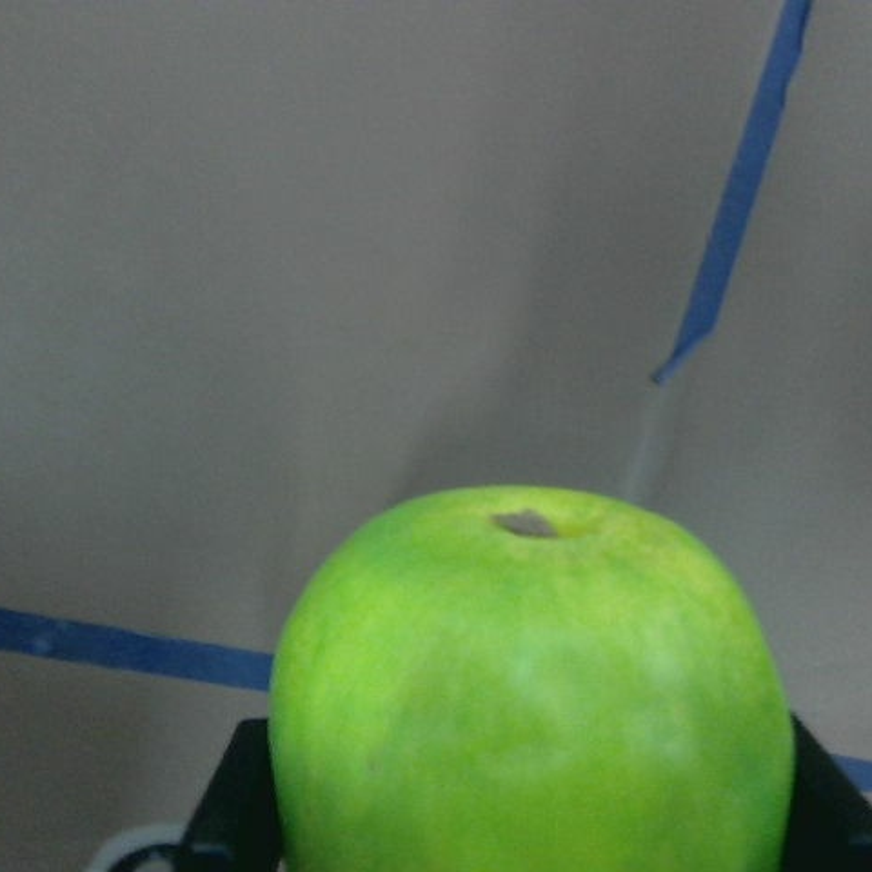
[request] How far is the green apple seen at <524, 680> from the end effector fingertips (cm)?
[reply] 3.8 centimeters
